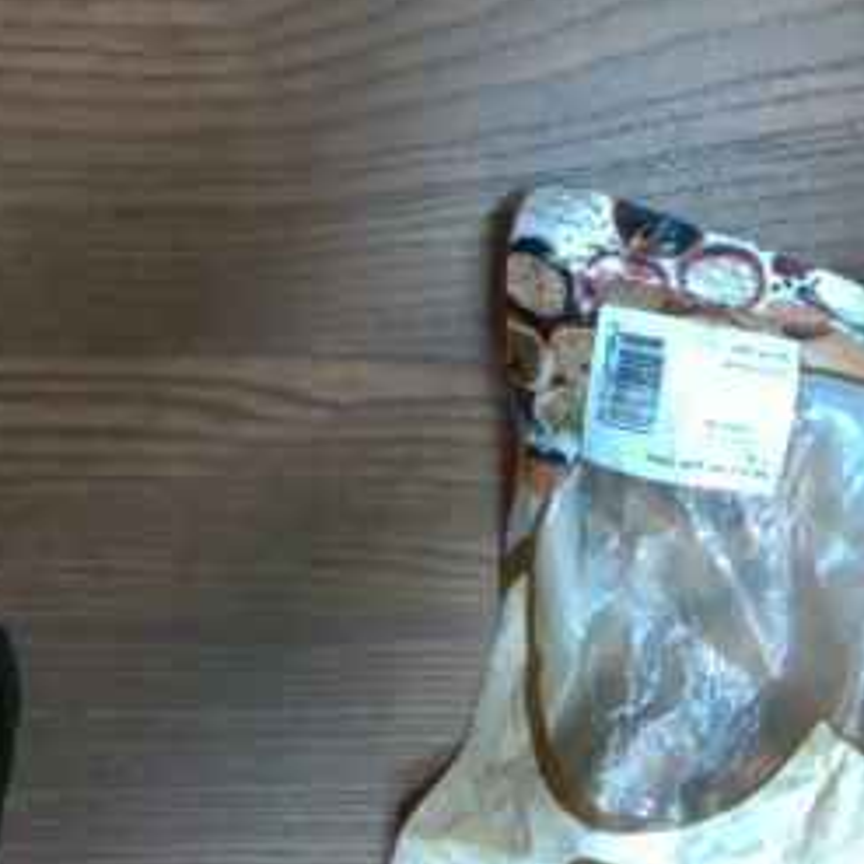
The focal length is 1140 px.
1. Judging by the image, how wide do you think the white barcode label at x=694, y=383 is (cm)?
Approx. 4.8 centimeters.
